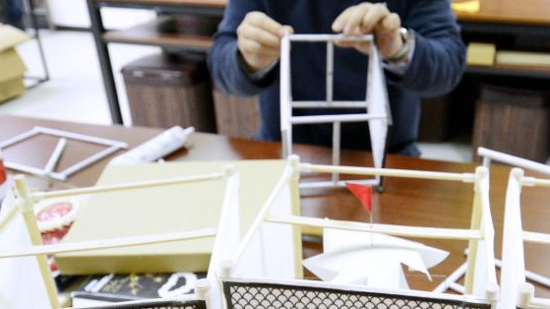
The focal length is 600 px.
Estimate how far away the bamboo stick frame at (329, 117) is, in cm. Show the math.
Endpoints: (343, 36), (343, 184)
Physical span: about 26.6 cm
Span in pixels = 184 - 36 = 148 px
Depth = focal length * physical span / span in pixels = 600 * 26.6 / 148 = 107.8 cm
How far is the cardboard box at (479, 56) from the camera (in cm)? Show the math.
Endpoints: (466, 54), (496, 54)
Physical span: about 12.1 cm
Span in pixels = 496 - 466 = 30 px
Depth = focal length * physical span / span in pixels = 600 * 12.1 / 30 = 242.0 cm
